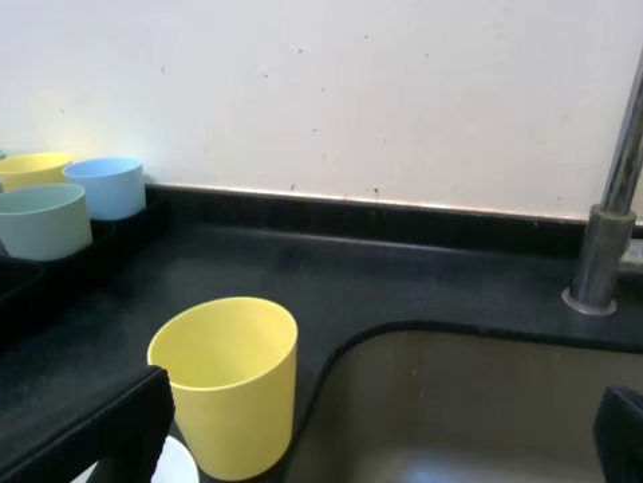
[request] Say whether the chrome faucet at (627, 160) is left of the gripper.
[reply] no
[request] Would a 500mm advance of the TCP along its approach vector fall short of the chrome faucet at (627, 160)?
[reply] no
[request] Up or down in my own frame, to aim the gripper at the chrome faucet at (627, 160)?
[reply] down
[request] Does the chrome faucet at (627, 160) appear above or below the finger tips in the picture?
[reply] above
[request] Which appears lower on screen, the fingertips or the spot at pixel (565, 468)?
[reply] the spot at pixel (565, 468)
